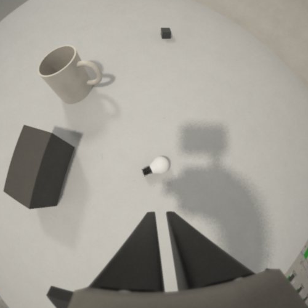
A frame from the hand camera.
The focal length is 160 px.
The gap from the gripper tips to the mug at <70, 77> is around 24 cm.
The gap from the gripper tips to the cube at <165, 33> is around 39 cm.
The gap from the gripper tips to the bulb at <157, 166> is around 12 cm.
